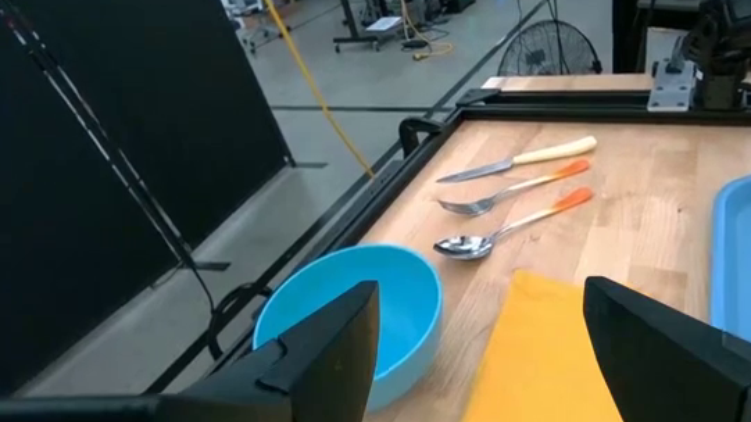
Q1. what's the side-to-side gap from the fingers to the napkin near 546,363
A1. 7.4 centimetres right or so.

